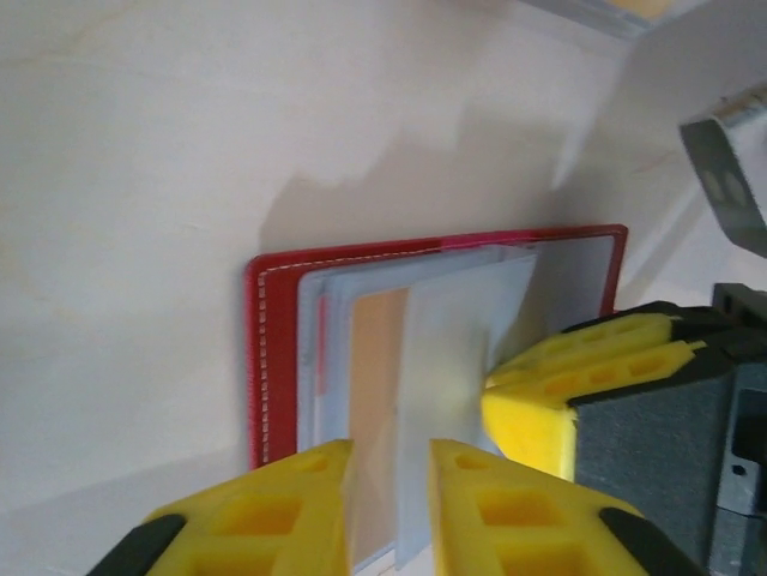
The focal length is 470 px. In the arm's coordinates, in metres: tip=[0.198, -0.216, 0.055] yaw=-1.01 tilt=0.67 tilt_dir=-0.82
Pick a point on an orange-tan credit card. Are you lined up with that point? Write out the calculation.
Orange-tan credit card: pixel (378, 408)
Going straight down, the gripper lands at: (307, 392)
Gap right in the picture: about 0.021 m
Gap up in the picture: about -0.013 m
Picture right, in the arm's axes = (cos(yaw), sin(yaw)) = (cos(-1.01), sin(-1.01)) = (0.532, -0.847)
Picture up, in the arm's axes = (-sin(yaw), cos(yaw)) = (0.847, 0.532)
Move = gap right * picture right + gap up * picture up = 0.021 * (0.532, -0.847) + (-0.013) * (0.847, 0.532) = (0.000, -0.025) m
Goal = tip + move = (0.198, -0.216) + (0.000, -0.025) = (0.198, -0.241) m
Length of the move = sqrt(0.000^2 + (-0.025)^2) = 0.025 m
Lined up (within 0.02 m)? 0.025 >= 0.02, so no
